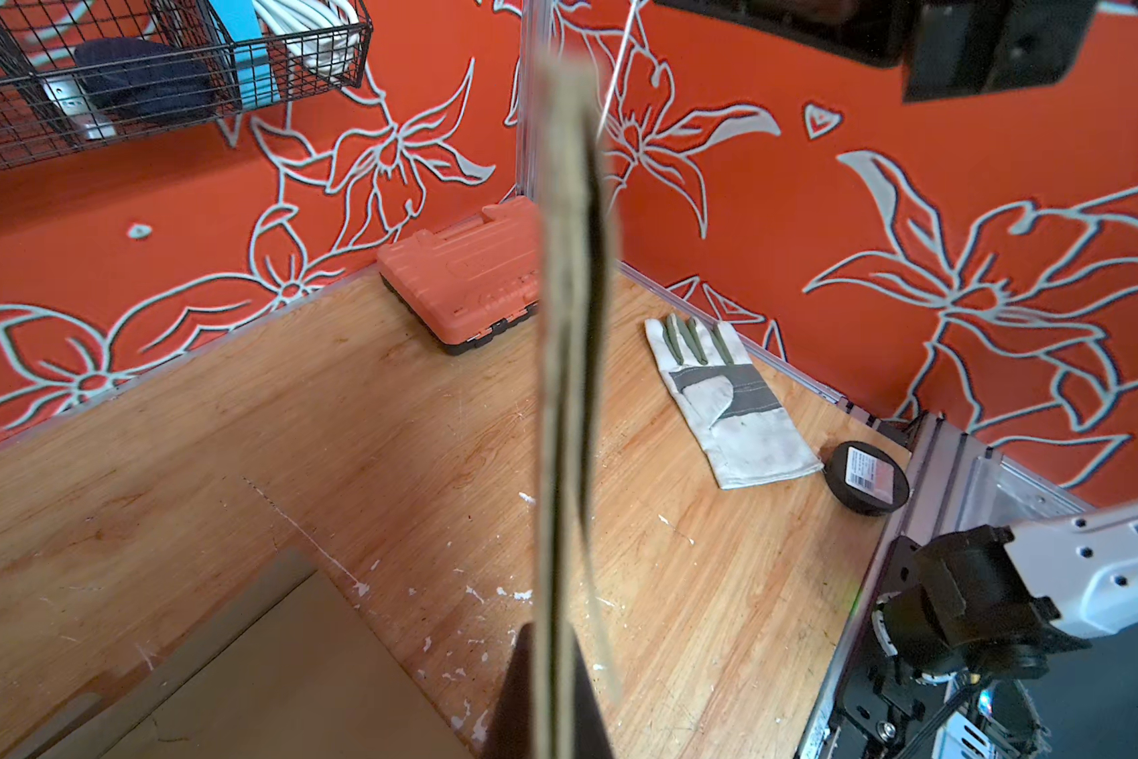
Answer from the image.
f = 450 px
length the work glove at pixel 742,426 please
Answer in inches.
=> 9.9
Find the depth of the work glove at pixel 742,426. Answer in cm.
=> 55.2
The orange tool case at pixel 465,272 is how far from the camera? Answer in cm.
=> 60.5
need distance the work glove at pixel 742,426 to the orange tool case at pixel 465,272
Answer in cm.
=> 39.9
